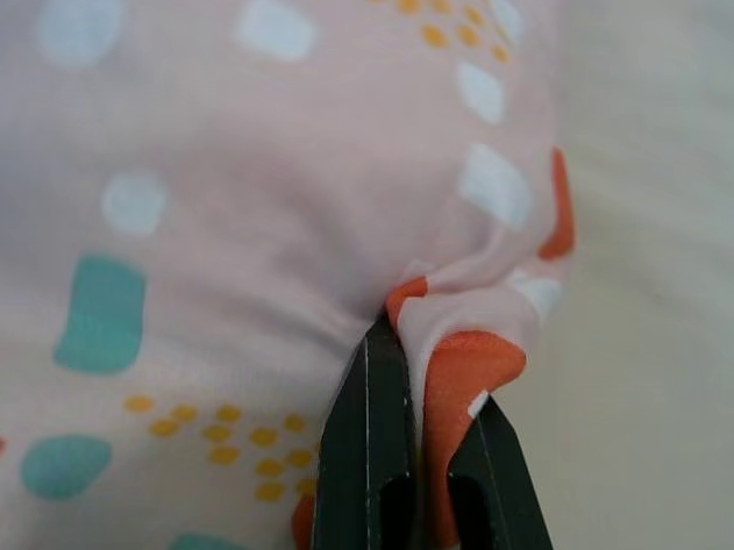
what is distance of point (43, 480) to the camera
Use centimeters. 7.6cm
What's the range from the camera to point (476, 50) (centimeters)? 9.9cm
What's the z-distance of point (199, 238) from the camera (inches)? 3.3in
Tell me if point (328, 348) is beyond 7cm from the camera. yes
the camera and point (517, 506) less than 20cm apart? yes
